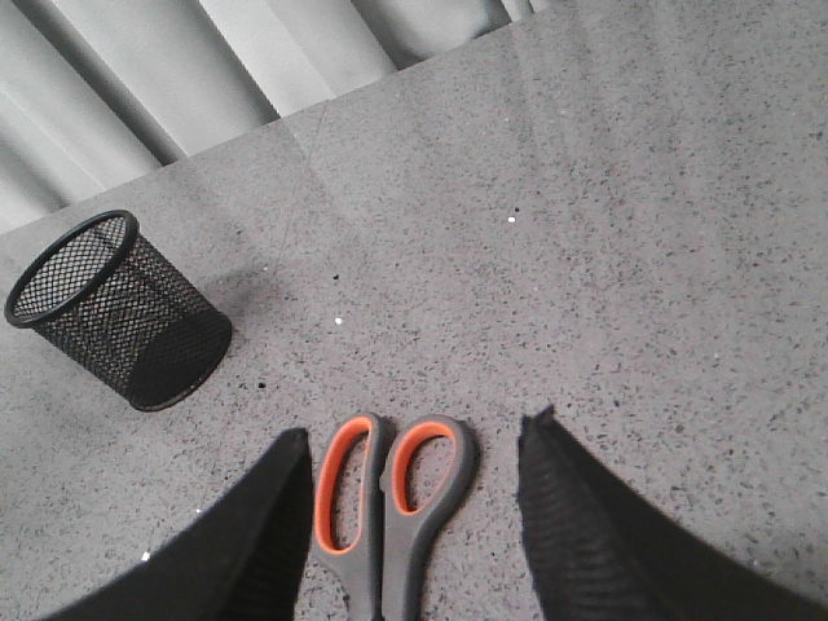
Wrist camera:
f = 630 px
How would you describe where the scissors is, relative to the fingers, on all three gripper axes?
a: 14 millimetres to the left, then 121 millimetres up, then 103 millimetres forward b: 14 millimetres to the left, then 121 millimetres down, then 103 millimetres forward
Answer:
b
